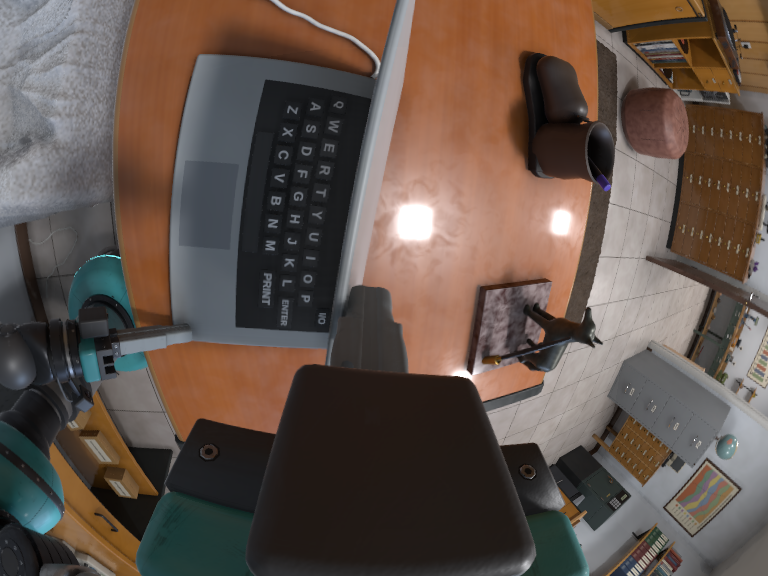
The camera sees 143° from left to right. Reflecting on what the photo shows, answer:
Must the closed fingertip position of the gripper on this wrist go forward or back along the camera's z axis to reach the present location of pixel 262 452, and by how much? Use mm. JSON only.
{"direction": "back", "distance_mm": 116}

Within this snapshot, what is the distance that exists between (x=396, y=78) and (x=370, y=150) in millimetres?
77

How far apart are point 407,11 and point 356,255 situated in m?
0.126

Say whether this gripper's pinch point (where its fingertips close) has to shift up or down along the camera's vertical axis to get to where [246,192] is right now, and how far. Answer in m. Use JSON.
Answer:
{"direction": "up", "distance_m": 0.114}

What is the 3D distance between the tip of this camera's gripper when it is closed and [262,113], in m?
0.263

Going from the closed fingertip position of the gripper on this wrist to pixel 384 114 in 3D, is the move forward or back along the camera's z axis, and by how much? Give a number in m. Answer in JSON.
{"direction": "back", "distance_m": 0.041}

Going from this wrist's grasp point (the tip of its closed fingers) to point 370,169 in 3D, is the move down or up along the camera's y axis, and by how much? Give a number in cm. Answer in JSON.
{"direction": "up", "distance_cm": 5.6}

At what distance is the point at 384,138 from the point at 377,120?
0.230ft

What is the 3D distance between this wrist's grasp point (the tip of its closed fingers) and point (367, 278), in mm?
243

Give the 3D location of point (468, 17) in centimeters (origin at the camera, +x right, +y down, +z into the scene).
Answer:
(12.1, -38.7, 30.7)

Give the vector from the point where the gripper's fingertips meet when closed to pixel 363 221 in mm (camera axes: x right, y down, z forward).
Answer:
(-2, -40, -17)

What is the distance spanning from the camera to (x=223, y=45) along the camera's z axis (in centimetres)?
24.3

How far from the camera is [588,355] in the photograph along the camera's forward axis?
2.048 m

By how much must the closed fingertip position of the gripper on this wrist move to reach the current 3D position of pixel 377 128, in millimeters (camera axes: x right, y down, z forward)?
(5, -72, -54)

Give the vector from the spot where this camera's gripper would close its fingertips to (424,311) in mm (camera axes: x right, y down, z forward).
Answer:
(69, 29, 290)

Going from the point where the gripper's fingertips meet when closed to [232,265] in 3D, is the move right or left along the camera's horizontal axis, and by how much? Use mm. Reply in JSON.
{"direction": "left", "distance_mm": 173}

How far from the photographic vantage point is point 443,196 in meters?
0.400

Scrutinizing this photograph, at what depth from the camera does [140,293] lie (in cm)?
31.6

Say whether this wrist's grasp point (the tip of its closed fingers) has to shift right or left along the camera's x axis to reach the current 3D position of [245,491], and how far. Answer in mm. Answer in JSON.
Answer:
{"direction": "left", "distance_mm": 17}

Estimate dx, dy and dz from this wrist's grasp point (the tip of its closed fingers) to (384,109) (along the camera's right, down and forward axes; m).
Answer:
(0.008, -0.086, -0.048)
